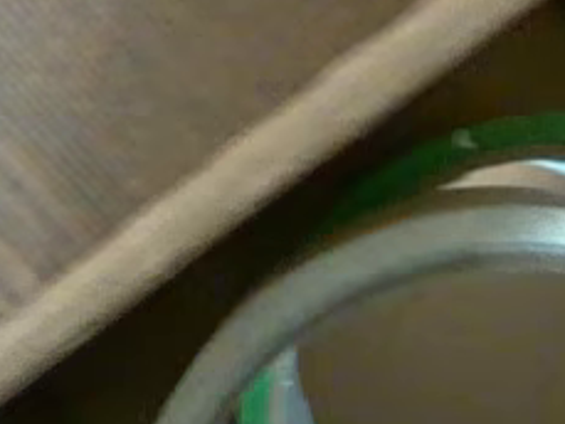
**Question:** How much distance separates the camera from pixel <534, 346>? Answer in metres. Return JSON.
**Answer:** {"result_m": 0.162}

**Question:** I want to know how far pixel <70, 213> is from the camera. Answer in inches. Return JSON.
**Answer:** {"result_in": 6.4}

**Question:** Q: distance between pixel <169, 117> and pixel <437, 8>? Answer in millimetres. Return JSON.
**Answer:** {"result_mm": 57}

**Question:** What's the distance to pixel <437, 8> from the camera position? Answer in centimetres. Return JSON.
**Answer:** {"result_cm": 15.7}

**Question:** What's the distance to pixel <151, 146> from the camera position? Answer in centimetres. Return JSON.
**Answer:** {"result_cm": 16.2}

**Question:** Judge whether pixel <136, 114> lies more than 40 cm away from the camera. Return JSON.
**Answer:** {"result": false}

